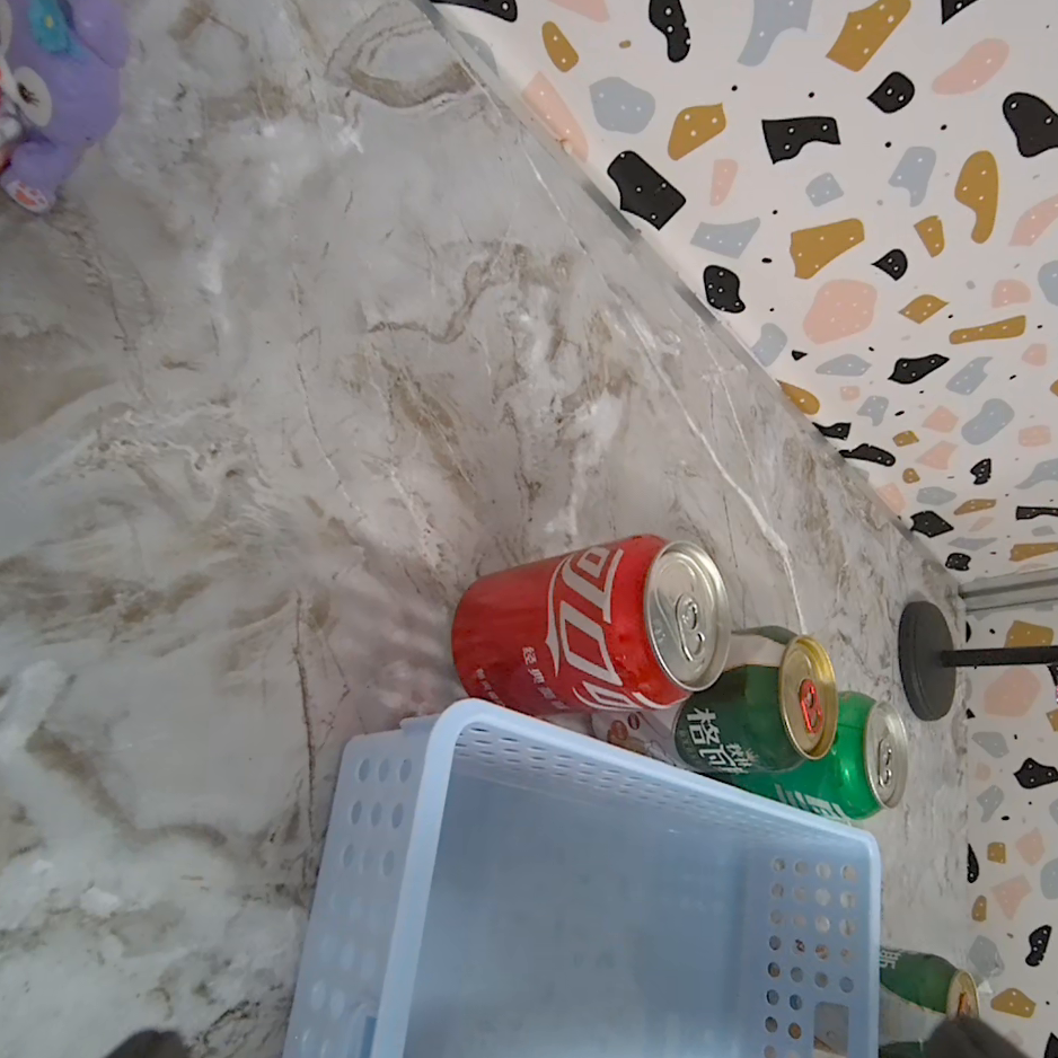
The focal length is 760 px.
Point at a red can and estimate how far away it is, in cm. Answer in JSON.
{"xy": [596, 628], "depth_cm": 28.6}
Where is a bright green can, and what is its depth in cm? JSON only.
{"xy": [852, 784], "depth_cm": 38.9}
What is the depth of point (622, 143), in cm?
44.3
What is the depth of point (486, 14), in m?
0.386
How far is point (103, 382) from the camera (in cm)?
25.7
